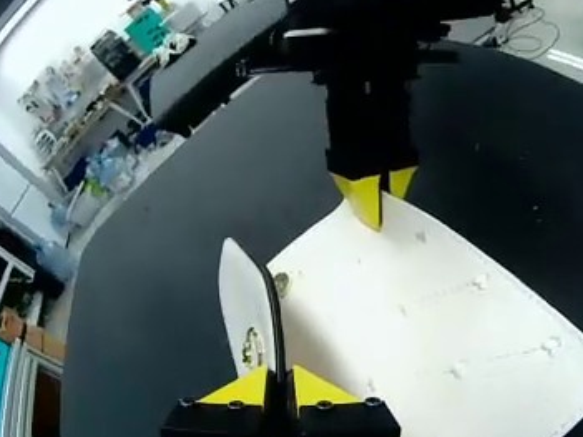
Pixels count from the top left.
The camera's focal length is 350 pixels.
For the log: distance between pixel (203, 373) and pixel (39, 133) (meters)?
roughly 4.95 m
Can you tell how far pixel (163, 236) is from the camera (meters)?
It's roughly 0.47 m from the lens.
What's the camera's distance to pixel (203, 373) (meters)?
Approximately 0.27 m.
